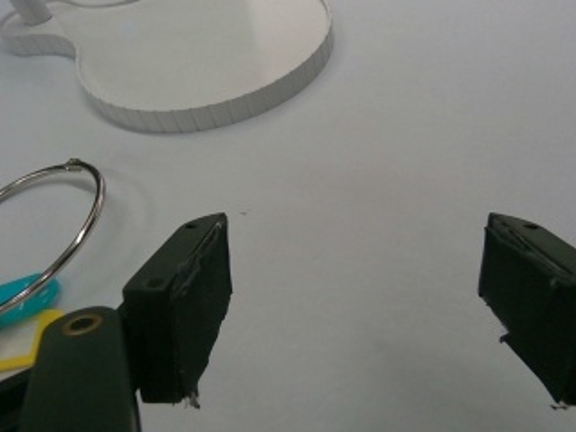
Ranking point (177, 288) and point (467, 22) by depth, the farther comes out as point (467, 22).
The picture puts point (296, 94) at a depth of 23 cm.
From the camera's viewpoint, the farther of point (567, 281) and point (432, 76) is point (432, 76).
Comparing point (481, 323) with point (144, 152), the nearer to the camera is point (481, 323).
